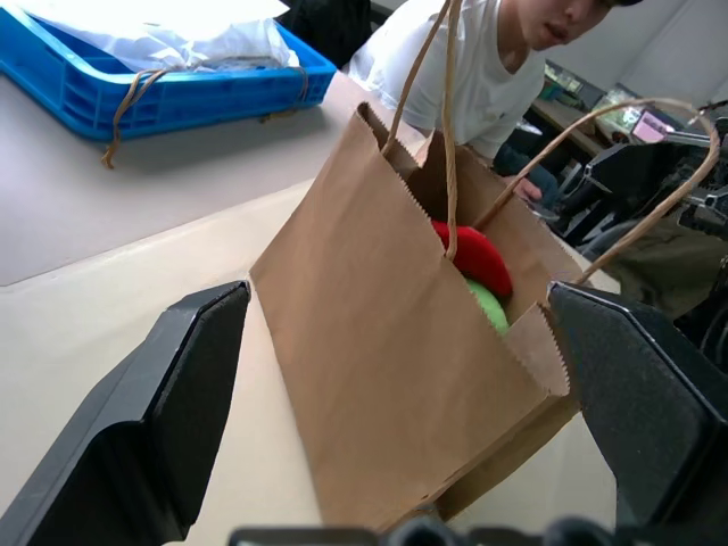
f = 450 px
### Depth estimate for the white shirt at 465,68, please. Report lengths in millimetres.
About 879 millimeters.

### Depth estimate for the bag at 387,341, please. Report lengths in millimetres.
About 205 millimeters.

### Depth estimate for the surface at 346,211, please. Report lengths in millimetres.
About 237 millimeters.

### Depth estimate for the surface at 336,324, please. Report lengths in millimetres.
About 237 millimeters.

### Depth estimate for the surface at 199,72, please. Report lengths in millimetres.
About 401 millimeters.

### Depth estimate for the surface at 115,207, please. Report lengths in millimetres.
About 318 millimeters.

